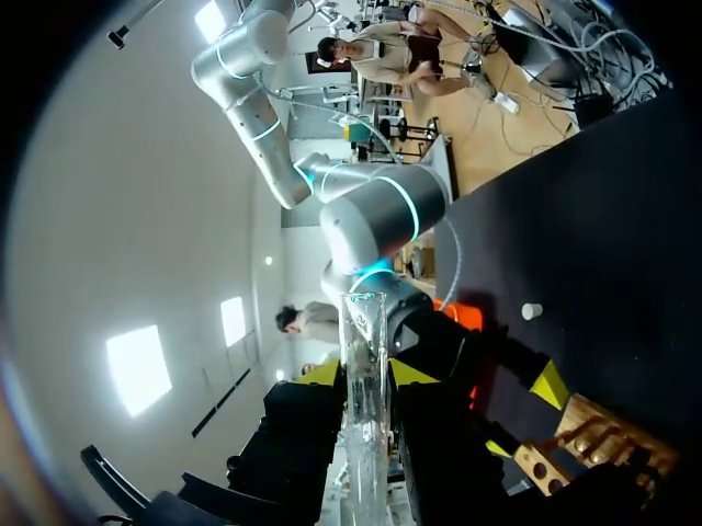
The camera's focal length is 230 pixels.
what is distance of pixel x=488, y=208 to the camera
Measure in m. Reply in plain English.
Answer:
0.37 metres.
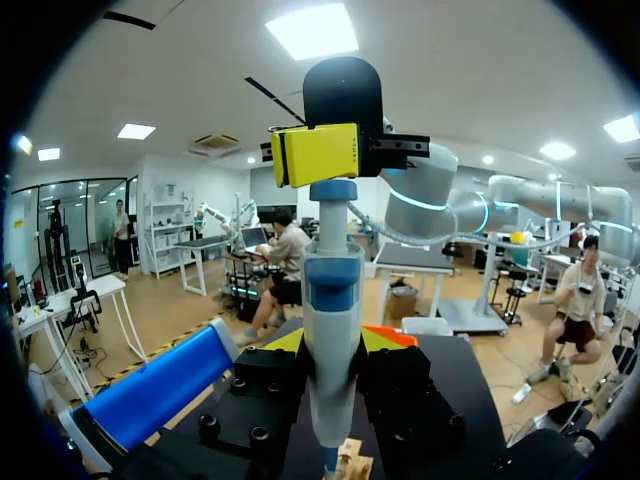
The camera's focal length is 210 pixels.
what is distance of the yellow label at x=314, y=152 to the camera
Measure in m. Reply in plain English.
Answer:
0.07 metres.
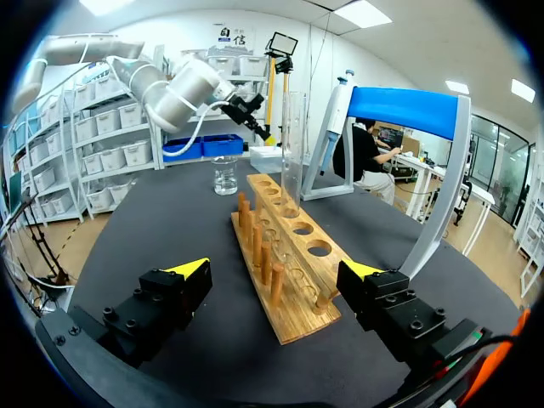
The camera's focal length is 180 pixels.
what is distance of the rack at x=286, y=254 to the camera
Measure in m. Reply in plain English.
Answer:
0.23 metres.
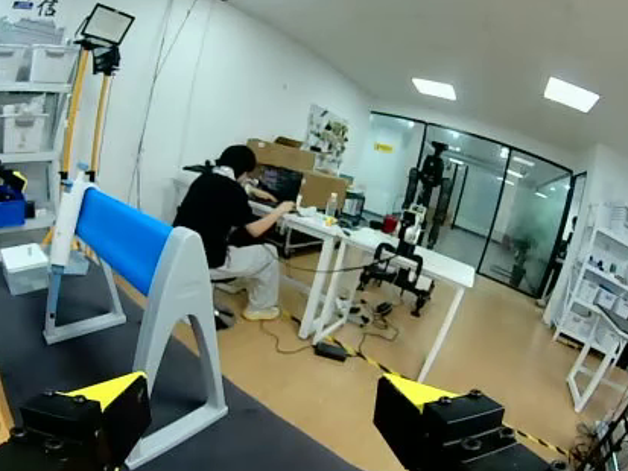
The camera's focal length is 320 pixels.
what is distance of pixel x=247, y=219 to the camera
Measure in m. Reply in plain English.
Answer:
1.78 metres.
